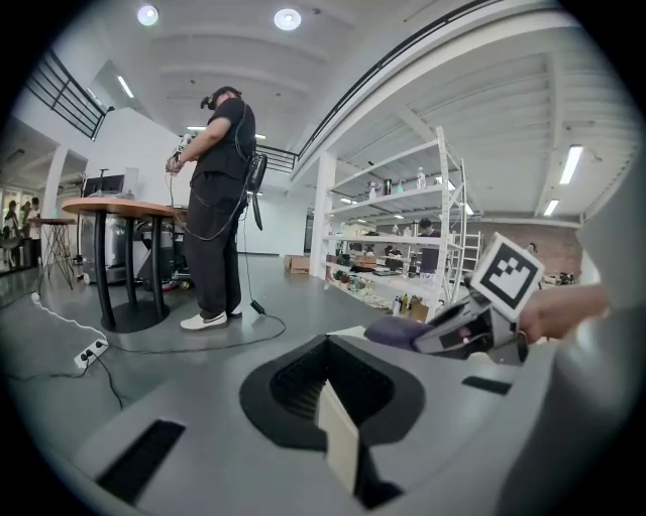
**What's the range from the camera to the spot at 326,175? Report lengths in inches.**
99.1 inches

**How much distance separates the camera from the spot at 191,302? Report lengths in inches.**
42.3 inches

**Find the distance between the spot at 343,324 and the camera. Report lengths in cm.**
113.7 centimeters

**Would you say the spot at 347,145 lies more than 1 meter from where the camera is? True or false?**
true

